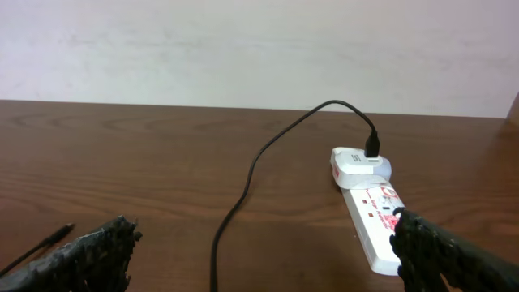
Straight-line range from the fingertips to the strip at (373, 219): 24.2 cm.
